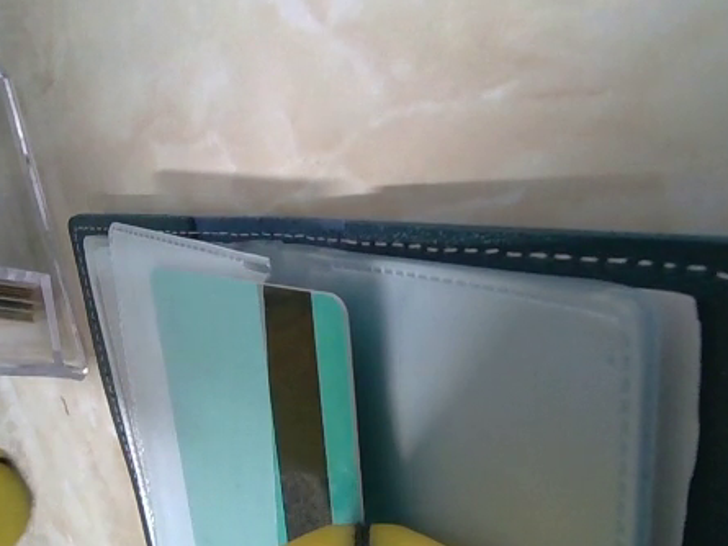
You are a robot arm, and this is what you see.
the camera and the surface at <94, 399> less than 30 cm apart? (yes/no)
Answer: Yes.
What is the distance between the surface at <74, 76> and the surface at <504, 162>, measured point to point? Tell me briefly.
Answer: Taking depth into account, the surface at <74, 76> and the surface at <504, 162> are 12.2 cm apart.
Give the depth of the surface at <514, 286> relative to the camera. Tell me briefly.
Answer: The distance from the camera to the surface at <514, 286> is 6.7 cm.
